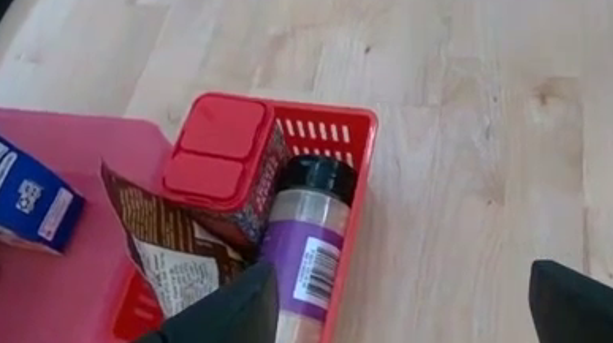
Q: Would the gripper still be short of the purple-labelled jar at [303, 245] after advancing 19cm in the direction it points? Write 1 for yes and 0 for no.
A: 0
Q: gap between jaw tips and the brown snack pouch at [186, 263]?
A: 16.8cm away.
Q: Operator check: the purple-labelled jar at [303, 245] left or right of TCP?
A: It's left for the purple-labelled jar at [303, 245].
